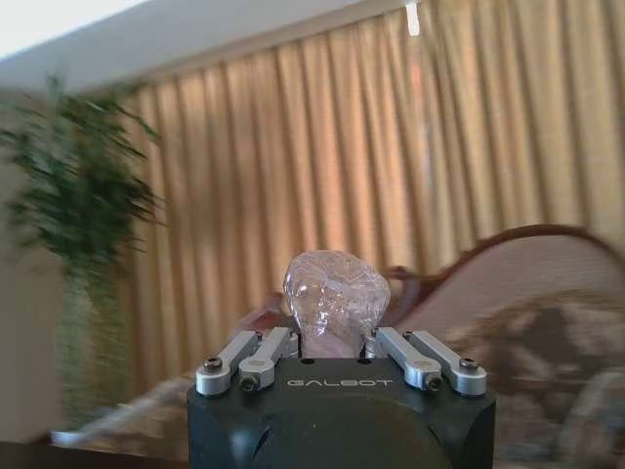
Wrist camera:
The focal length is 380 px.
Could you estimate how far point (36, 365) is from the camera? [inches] Approx. 88.0in.
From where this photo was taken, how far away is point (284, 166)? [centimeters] Approx. 214.2cm.
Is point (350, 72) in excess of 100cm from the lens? Yes.
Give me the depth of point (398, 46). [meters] Approx. 1.919m.
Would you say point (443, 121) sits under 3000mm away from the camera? Yes.
